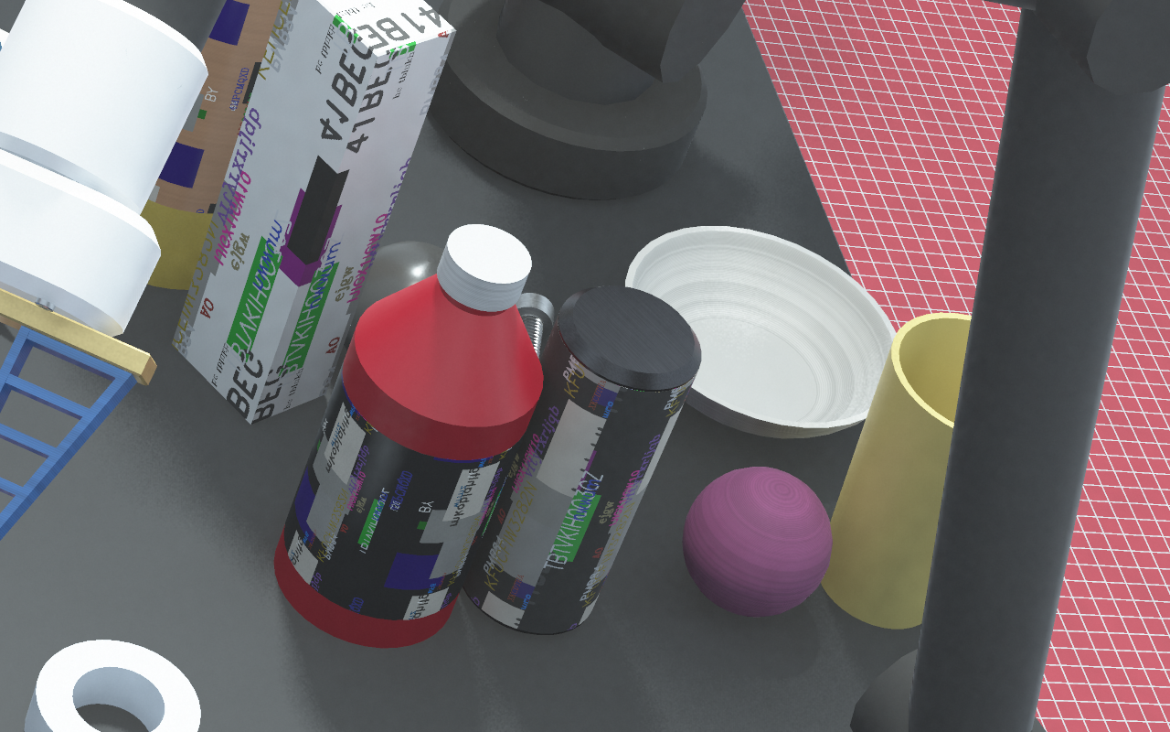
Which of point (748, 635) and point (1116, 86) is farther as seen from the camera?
point (748, 635)

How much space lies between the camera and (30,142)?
887 mm

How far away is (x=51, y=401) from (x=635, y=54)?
2.221ft

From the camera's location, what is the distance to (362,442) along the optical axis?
4.260 ft

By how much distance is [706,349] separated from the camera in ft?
5.023

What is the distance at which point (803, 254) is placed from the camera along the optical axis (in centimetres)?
155.5

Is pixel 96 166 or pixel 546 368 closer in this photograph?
pixel 96 166

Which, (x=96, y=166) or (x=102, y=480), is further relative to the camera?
(x=102, y=480)

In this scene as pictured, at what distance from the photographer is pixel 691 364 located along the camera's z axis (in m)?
1.312

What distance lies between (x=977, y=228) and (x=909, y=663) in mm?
1896

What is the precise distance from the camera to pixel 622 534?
1361 millimetres

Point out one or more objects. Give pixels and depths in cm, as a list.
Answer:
- bowl (770, 329): 155.2 cm
- can (583, 457): 131.9 cm

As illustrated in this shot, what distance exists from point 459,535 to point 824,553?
0.155 m

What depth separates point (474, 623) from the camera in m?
1.377

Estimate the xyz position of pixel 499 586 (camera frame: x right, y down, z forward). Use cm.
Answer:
(-3.1, 8.1, 136.6)

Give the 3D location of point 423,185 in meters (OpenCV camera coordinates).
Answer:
(-0.067, -0.075, 1.560)

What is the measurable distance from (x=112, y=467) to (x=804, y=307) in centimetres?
32.4

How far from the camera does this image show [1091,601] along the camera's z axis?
2771mm
